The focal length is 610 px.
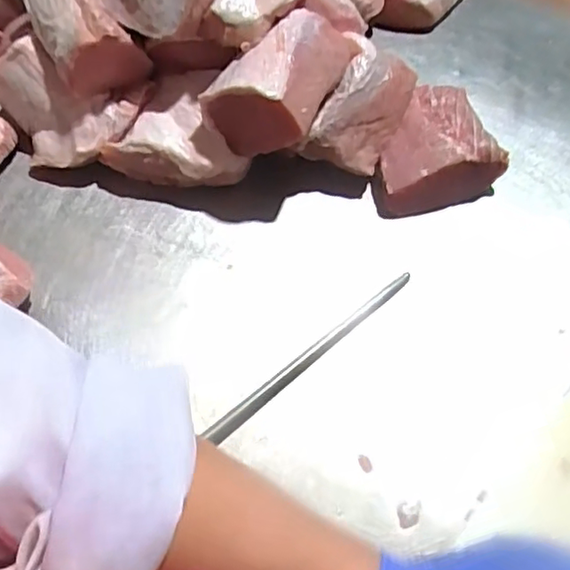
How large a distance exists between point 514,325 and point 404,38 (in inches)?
19.50

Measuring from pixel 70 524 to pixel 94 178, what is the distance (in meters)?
0.508

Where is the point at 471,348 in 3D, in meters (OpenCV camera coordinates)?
(0.198, 0.067, 0.647)

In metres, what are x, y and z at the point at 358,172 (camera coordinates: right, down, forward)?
(0.086, -0.132, 0.719)

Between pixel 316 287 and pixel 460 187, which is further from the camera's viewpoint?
pixel 460 187

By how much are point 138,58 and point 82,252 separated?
0.219m

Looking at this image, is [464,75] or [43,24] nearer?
[43,24]

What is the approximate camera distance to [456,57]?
89.5cm

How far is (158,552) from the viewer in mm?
276

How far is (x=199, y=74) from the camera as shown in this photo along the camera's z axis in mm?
696

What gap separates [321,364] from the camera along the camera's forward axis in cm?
61.8

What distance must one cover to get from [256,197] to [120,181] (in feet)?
0.516

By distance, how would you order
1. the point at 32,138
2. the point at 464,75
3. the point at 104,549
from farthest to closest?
the point at 464,75
the point at 32,138
the point at 104,549

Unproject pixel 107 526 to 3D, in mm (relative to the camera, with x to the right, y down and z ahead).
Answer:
(-78, 106, 270)

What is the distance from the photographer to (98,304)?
2.098ft

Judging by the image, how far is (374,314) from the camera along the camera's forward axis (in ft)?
2.118

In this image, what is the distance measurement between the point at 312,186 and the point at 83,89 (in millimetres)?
279

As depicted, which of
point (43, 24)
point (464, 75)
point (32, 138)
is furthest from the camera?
point (464, 75)

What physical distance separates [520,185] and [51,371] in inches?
25.02

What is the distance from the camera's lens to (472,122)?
0.722m

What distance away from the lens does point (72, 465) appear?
0.275 m

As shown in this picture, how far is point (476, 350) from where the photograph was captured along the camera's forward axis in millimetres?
645

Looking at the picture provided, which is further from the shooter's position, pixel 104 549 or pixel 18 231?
pixel 18 231
